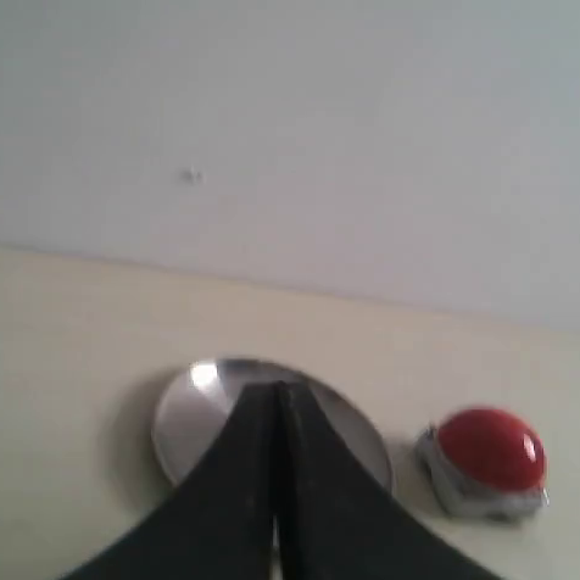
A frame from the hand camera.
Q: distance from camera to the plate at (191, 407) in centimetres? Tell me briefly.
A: It's roughly 48.5 centimeters from the lens.
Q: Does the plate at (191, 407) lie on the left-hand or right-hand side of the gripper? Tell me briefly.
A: Left, as far as I can tell.
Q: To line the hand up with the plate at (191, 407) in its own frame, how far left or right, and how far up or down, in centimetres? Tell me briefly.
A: Move the gripper 6.8 centimeters left and 20.6 centimeters down.
